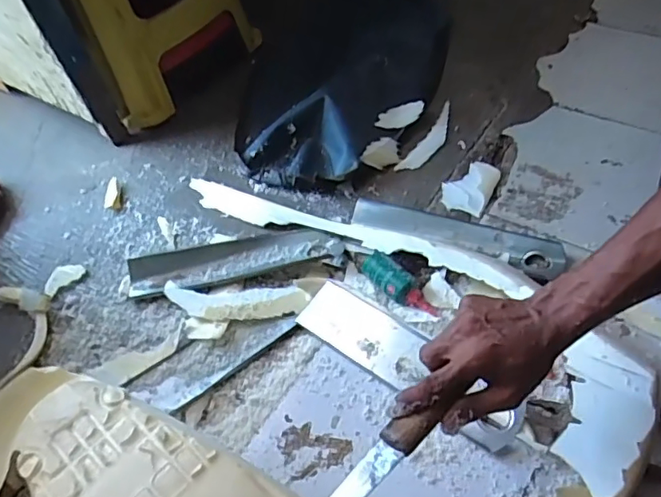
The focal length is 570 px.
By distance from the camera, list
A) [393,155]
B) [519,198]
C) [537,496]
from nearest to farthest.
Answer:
[537,496] → [519,198] → [393,155]

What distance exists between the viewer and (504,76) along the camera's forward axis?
107.7cm

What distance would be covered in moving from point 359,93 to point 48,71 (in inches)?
20.68

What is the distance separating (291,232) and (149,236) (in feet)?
0.754

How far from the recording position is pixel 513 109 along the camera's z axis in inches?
39.22

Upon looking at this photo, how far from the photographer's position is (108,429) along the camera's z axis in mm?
509

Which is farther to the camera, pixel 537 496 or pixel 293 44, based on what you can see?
pixel 293 44

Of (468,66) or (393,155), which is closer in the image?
(393,155)

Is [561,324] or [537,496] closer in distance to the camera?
[561,324]

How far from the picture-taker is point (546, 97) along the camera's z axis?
1004mm

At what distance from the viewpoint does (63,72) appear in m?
0.946

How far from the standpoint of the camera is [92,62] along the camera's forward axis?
968mm

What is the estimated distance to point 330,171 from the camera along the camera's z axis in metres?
0.950

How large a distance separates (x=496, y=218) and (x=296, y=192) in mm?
317

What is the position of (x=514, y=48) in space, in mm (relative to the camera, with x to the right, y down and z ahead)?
(374, -406, 1134)

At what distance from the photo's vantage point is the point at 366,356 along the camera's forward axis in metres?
0.704

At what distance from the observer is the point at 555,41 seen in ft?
3.658

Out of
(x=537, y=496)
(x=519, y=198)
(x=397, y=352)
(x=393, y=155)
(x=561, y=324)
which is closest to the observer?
(x=561, y=324)

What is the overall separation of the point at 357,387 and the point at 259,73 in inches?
30.83

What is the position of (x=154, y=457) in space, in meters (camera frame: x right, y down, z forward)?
(-0.149, 0.178, 0.489)

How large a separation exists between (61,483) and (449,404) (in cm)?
33.0

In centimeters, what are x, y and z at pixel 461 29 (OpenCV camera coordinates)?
(27.4, -45.5, 117.0)

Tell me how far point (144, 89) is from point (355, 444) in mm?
737
